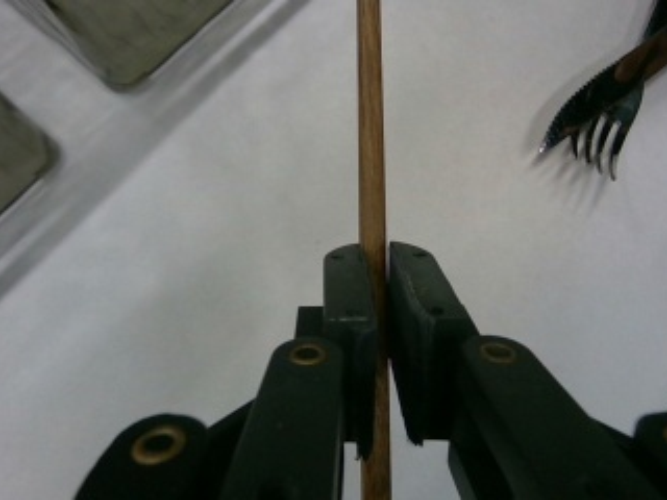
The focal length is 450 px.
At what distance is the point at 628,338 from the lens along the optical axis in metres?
0.174

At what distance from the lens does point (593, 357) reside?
6.75 inches

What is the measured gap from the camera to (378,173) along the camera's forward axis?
0.092 m

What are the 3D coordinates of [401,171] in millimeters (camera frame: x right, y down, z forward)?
(28, -32, 185)

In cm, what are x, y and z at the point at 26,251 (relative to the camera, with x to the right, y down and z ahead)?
(-11.5, 0.0, 16.9)

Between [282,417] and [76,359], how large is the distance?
0.136 metres

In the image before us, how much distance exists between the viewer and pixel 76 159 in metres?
0.178

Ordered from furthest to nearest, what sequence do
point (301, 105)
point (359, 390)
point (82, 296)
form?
point (301, 105)
point (82, 296)
point (359, 390)

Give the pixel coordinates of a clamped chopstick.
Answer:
(372,136)

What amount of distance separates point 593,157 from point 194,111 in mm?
168

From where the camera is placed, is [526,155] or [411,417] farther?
[526,155]

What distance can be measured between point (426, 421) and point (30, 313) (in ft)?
0.502

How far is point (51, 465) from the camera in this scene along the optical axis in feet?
0.500

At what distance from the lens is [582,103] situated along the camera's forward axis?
0.603 ft

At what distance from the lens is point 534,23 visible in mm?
205

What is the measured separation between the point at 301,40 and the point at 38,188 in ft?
0.401

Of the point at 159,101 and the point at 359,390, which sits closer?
the point at 359,390

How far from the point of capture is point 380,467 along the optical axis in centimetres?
8.8
